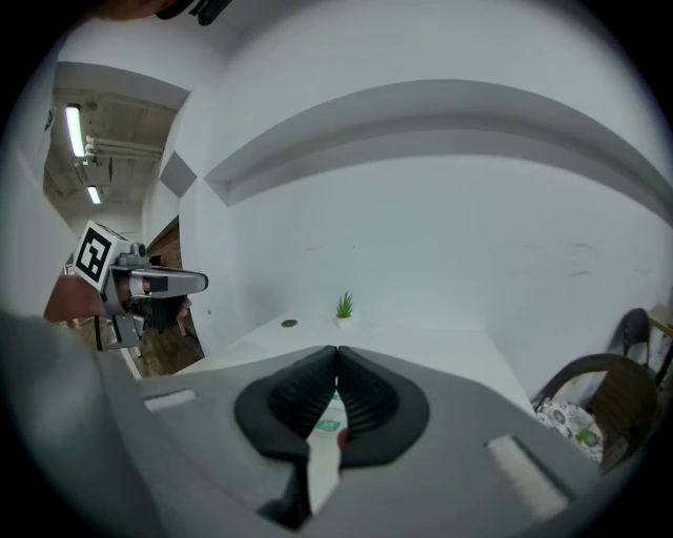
- At what distance from the camera does the point at x=449, y=161 appear, in millimetres?
- 377 mm
- Tell me if the point at x=426, y=208 is beyond 600 mm from the camera. Answer yes or no.
- No
- quick check: the point at x=335, y=288 or the point at x=198, y=303 closer to cam?
- The point at x=335, y=288
- which is deeper the point at x=310, y=249 or the point at x=451, y=291
- The point at x=310, y=249
- Say the depth of the point at x=226, y=161. [millimetres]
- 562 mm
